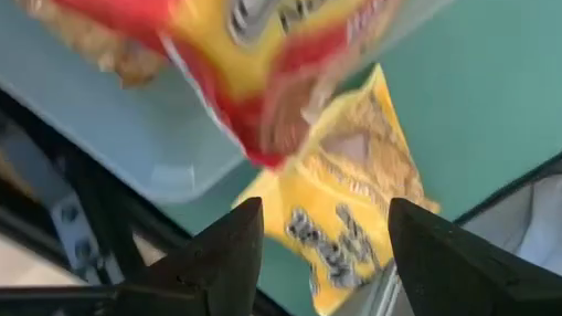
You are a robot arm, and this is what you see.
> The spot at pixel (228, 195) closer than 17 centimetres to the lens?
Nope
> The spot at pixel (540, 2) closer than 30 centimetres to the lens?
Yep
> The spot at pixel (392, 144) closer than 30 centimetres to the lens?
Yep
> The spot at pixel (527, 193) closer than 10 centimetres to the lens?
Nope
